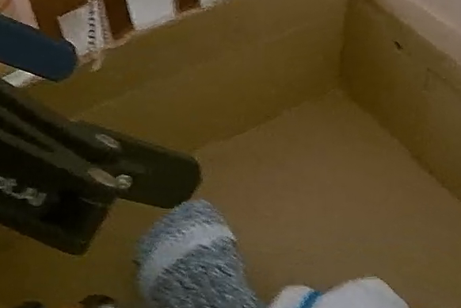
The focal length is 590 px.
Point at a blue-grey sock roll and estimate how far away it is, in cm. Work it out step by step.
Location: (196, 282)
Edge pixels: (139, 303), (241, 262)
Span in pixels = sqrt((241 - 139)**2 + (303 - 262)**2) = 110 px
Actual span ~ 5.7 cm
Distance from the camera = focal length * actual span / span in pixels = 590 * 5.7 / 110 = 30.6 cm
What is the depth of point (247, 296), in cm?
27.8
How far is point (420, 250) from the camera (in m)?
0.350
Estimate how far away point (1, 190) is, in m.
0.124
